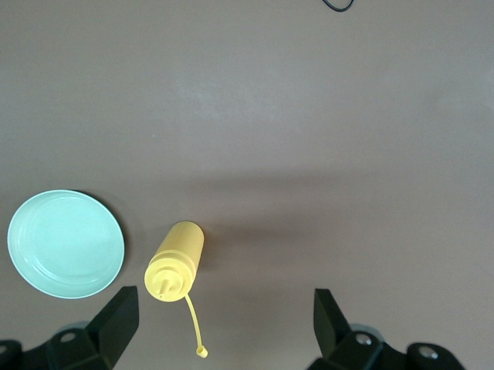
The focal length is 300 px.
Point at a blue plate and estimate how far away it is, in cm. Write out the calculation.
Position in the image: (64, 238)
Edge pixels: (24, 202), (107, 285)
Size in the image = sqrt((107 - 24)^2 + (285 - 202)^2) = 117 px
Real size: about 19.8 cm
Depth = focal length * real size / size in the image = 300 * 19.8 / 117 = 50.8 cm
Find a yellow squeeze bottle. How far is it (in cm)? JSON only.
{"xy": [172, 269], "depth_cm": 37.9}
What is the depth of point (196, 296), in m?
0.563
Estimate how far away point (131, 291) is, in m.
0.141
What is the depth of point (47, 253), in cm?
53.3
